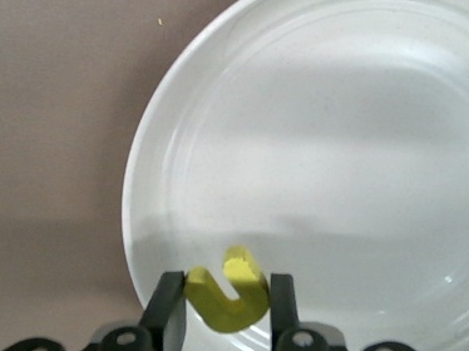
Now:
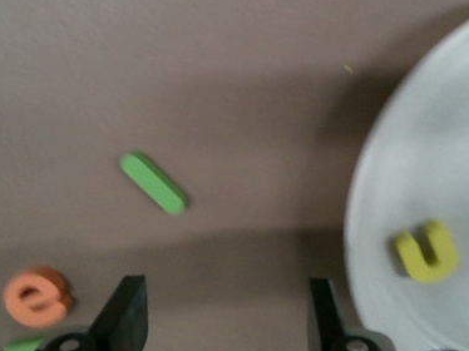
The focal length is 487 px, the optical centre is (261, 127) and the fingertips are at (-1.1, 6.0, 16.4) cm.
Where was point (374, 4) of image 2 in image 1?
out of view
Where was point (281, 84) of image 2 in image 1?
[85, 29]
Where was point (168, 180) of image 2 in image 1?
out of view
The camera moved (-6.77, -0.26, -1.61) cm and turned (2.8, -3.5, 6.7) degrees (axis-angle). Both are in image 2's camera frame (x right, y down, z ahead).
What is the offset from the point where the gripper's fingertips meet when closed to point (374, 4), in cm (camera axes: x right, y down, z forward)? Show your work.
In image 1: out of view, so can't triangulate
Estimated depth ≈ 20.1 cm
Right of the camera = (x - centre x) * depth / focal length = (374 - 261) * 20.1 / 487 = 4.7 cm
Down from the camera = (y - centre y) * depth / focal length = (4 - 127) * 20.1 / 487 = -5.1 cm
From the fingertips = (right, down, depth) - fingertips = (4.7, -5.1, 20.1) - (-1.1, 6.0, 16.4) = (5.8, -11.1, 3.7) cm
Would closing now pinch that exact spot? no
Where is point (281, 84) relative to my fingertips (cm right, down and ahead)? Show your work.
In image 1: (85, 29)
Lens distortion: small
Corrected for the turn = (85, 29) rotated by (-2.8, 3.5, -6.7) degrees = (111, 74)
Disparity in x = 111 - 281 = -170 px
Pixels from centre = 111 - 261 = -150 px
Depth = (focal length * move right - pixels from centre * move ahead) / disparity = (487 * (-6.77) - (-150) * (-1.61)) / (-170) = (-3296.99 - 241.5) / (-170) = -3538.49 / (-170) = 20.8 cm
Right of the camera = (x - centre x) * depth / focal length = (281 - 261) * 20.8 / 487 = 0.9 cm
Down from the camera = (y - centre y) * depth / focal length = (84 - 127) * 20.8 / 487 = -1.8 cm
From the fingertips = (right, down, depth) - fingertips = (0.9, -1.8, 20.8) - (-1.1, 6.0, 16.4) = (2.0, -7.8, 4.4) cm
Would closing now pinch that exact spot? no
